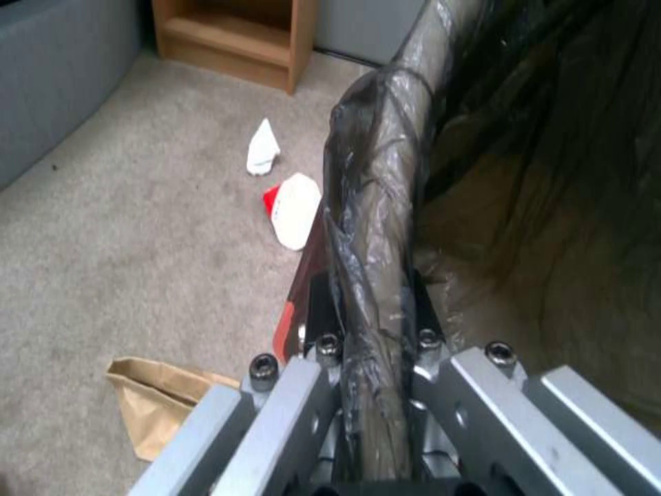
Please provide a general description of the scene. The photo looks down past a metallic gripper at a beige carpeted floor on which a few discarded items are lying. The gripper is holding the gathered part of a dark, translucent plastic bag, which spreads across the right side of the view. Part of a wooden piece of furniture and grey surfaces are visible in the background.
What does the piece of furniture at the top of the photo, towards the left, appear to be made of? It appears to be made of wood or a wood-like material.
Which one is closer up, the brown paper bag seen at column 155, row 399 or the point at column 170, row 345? The brown paper bag seen at column 155, row 399
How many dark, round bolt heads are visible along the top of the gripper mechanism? There are four dark, round bolt heads visible.
